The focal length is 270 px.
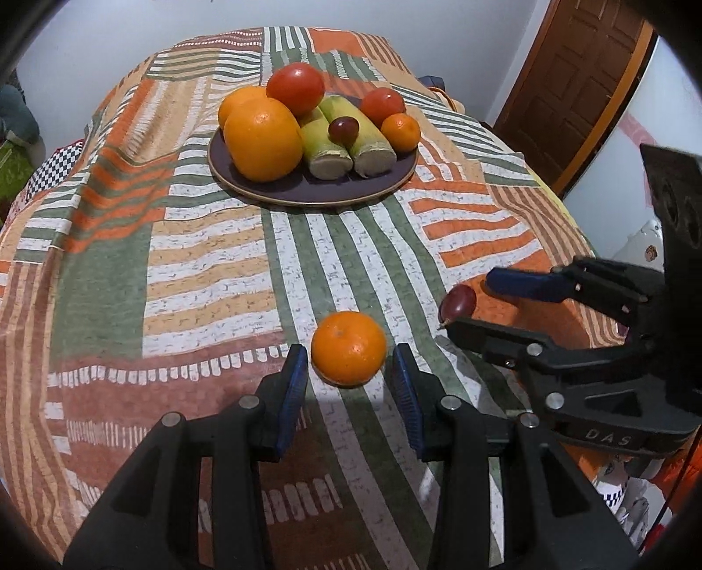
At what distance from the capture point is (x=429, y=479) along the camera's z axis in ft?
0.305

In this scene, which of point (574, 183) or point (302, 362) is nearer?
point (302, 362)

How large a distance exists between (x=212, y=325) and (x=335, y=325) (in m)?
0.069

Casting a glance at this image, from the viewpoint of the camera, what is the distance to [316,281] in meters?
0.152

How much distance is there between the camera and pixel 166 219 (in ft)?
0.521

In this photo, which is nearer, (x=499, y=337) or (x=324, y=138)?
(x=499, y=337)

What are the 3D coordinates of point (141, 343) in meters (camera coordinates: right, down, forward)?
(-0.118, 0.034, 0.115)

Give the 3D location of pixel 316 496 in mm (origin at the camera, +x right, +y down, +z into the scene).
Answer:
(-15, 90, 86)

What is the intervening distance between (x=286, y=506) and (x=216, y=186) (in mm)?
216

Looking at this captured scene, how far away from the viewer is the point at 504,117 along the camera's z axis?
62.27 inches

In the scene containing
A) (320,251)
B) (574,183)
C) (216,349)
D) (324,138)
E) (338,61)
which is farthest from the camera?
(574,183)

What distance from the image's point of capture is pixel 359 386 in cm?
12.4

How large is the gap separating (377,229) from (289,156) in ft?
0.263

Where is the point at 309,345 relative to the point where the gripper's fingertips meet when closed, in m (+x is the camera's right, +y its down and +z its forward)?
(-0.021, -0.003, 0.002)

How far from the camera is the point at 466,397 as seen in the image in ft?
0.397

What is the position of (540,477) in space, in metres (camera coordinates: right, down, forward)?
(0.047, 0.049, 0.041)

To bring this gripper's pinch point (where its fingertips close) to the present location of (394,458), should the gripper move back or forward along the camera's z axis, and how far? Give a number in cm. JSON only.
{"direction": "back", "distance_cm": 2.9}

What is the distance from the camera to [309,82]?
0.167 metres

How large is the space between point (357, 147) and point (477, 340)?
0.529 ft

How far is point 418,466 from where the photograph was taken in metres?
0.098

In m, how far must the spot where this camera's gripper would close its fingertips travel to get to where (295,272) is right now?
0.057

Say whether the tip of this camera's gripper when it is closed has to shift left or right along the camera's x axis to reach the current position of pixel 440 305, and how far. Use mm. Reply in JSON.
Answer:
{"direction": "right", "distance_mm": 53}

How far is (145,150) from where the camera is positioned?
0.205 m

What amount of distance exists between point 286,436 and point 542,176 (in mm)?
2150

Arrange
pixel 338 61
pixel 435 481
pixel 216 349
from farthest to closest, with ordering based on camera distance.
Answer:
pixel 338 61 → pixel 216 349 → pixel 435 481

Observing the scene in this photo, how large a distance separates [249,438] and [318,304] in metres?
0.087

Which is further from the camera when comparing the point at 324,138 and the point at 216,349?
the point at 324,138
